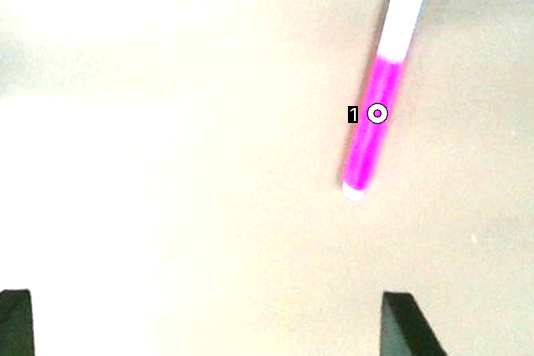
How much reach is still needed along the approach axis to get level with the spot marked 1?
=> Something like 18.1 cm.
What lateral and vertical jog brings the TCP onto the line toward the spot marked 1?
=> 8.7 cm right and 4.1 cm up in the gripper's own frame.
